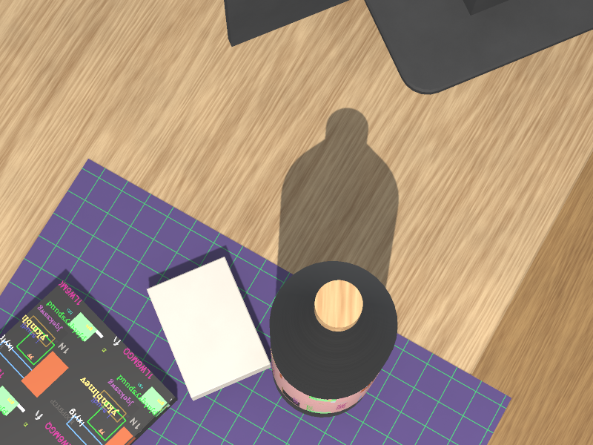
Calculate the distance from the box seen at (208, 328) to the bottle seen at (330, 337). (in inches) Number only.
10.9
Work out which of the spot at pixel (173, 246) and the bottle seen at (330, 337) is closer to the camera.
bottle seen at (330, 337)
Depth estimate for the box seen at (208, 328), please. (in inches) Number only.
41.2
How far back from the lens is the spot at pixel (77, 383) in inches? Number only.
40.7
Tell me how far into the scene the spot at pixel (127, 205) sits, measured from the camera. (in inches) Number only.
43.2
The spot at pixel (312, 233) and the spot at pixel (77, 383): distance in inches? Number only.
9.6
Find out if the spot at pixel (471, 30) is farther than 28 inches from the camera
Yes
